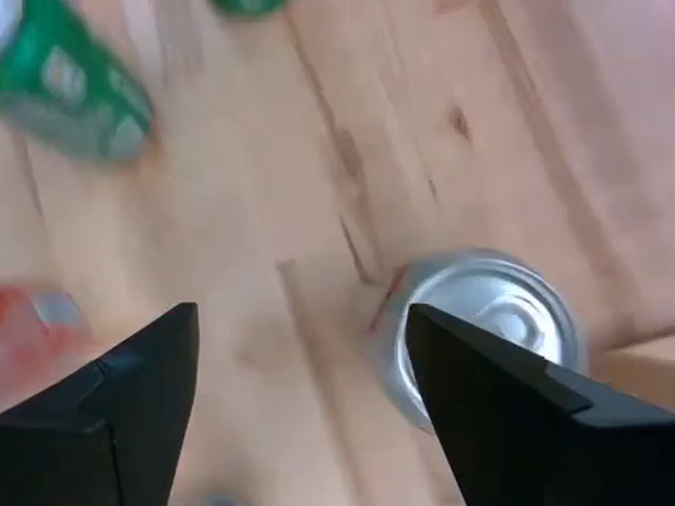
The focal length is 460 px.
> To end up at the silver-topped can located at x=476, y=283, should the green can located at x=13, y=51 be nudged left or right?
Right.
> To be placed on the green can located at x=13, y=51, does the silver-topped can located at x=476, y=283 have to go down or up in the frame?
Up.
